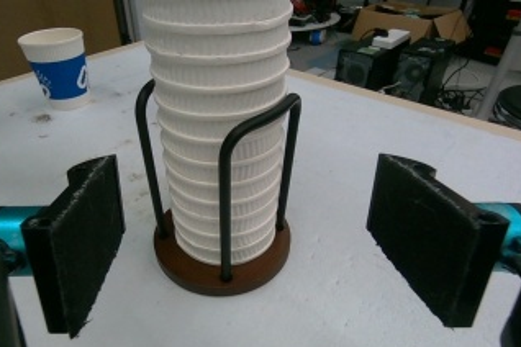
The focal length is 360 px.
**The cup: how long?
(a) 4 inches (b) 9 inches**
a

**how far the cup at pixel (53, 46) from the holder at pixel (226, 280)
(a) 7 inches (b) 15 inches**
b

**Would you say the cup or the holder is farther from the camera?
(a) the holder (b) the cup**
b

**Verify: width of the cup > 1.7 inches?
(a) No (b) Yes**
b

